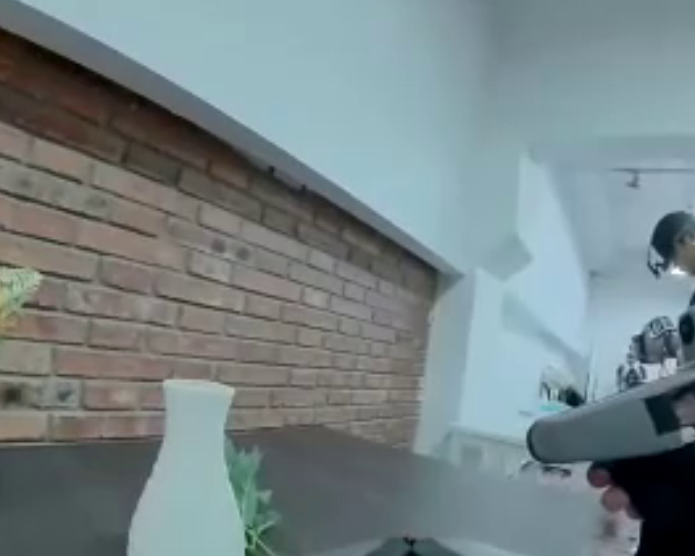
(1) Depth comparison between the spot at x=585, y=546 and the spot at x=396, y=40: which is farther?
Solution: the spot at x=396, y=40
(2) Would you say the spot at x=583, y=151 or the spot at x=156, y=111 is farther from the camera?
Solution: the spot at x=583, y=151
(3) How far does the spot at x=591, y=32 lie from the point of view of this shot? Measure in metres.
Solution: 1.73 m
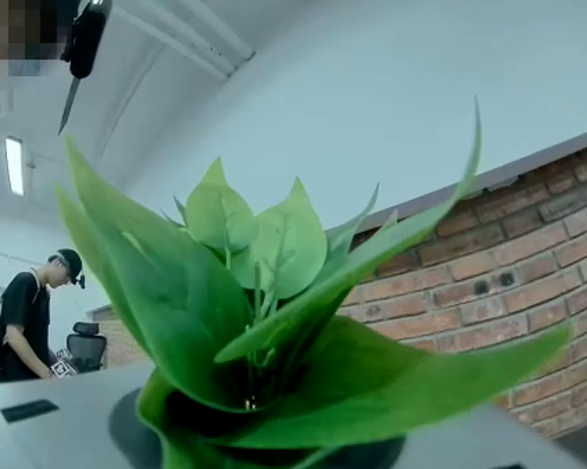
(4) Depth comparison between the spot at x=382, y=325 and the spot at x=163, y=83: which is farther?
Solution: the spot at x=163, y=83
(5) Would you say the spot at x=314, y=199 or the spot at x=81, y=297 is farther from the camera?
Solution: the spot at x=81, y=297
(6) How far does the spot at x=158, y=178 lie from the point of view of this shot? Measure in metres.
Solution: 1.39 m
